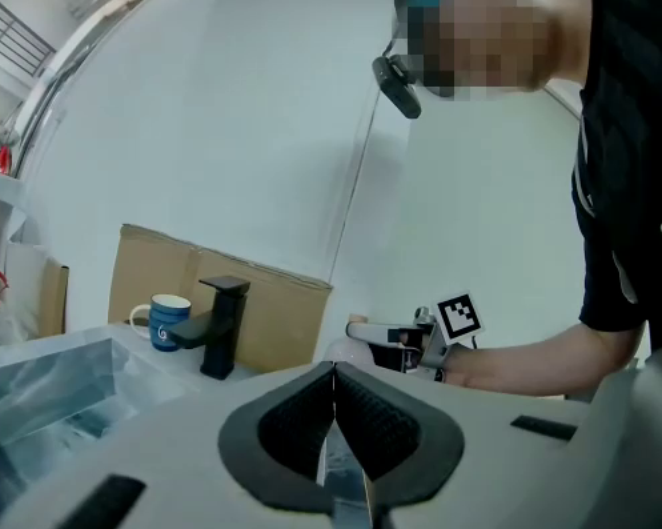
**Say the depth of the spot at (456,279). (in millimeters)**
about 637 mm

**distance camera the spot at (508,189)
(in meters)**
about 0.661 m

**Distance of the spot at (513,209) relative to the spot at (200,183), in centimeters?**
about 112.0 cm

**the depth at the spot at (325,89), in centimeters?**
about 44.8 cm

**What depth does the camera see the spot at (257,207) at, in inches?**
about 16.8 in

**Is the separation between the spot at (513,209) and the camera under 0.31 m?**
no

